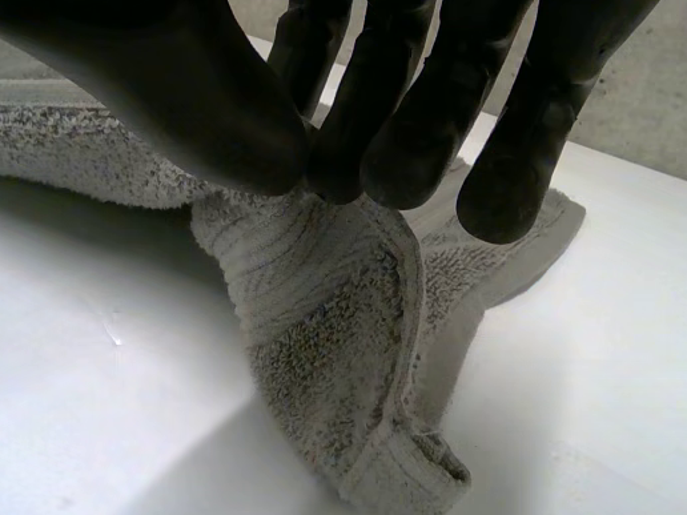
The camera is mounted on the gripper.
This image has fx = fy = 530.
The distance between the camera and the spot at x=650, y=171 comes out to 0.61m.
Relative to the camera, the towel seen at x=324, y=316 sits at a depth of 0.17m.
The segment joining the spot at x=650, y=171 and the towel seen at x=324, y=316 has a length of 0.59m.
